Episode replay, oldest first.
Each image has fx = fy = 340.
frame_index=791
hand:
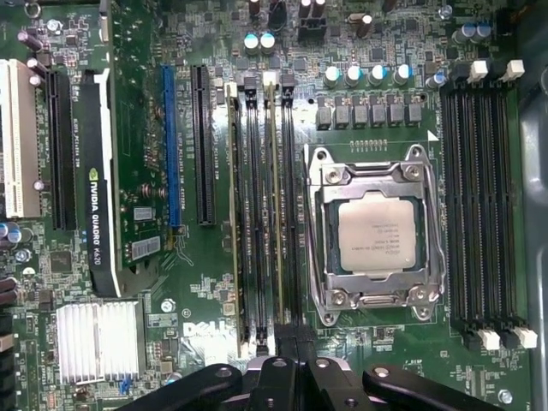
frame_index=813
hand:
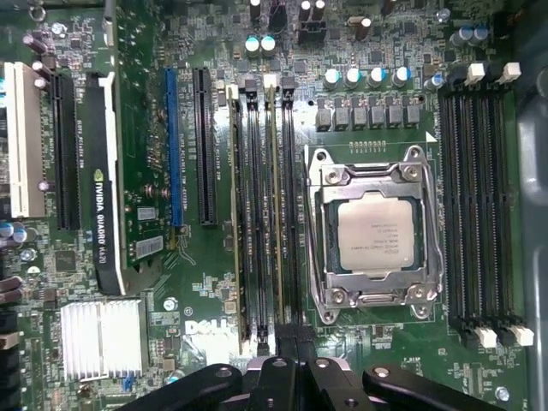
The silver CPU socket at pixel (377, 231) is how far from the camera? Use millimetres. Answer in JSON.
{"estimate_mm": 194}
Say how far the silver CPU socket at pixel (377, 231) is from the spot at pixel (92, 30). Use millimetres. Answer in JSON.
{"estimate_mm": 205}
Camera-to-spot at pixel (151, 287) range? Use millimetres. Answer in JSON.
{"estimate_mm": 200}
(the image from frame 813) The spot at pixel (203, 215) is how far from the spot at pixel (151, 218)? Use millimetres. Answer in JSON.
{"estimate_mm": 39}
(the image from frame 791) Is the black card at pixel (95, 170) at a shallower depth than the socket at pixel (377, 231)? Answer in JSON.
{"estimate": true}
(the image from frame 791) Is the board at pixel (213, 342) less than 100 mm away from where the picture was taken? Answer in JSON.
{"estimate": false}
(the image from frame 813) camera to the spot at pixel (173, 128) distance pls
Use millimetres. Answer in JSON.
{"estimate_mm": 196}
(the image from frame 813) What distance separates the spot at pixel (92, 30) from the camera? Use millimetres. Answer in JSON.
{"estimate_mm": 200}
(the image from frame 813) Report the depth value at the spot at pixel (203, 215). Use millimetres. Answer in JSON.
{"estimate_mm": 193}
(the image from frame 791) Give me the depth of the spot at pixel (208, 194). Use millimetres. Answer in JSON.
{"estimate_mm": 192}
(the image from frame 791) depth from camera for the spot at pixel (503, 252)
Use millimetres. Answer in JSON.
{"estimate_mm": 195}
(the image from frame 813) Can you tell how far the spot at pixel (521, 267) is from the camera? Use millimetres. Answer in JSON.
{"estimate_mm": 200}
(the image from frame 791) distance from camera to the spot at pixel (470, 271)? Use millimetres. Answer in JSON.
{"estimate_mm": 195}
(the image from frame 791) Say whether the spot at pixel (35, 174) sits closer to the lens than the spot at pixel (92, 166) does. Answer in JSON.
{"estimate": false}
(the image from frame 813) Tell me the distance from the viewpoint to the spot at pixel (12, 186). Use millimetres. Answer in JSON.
{"estimate_mm": 184}
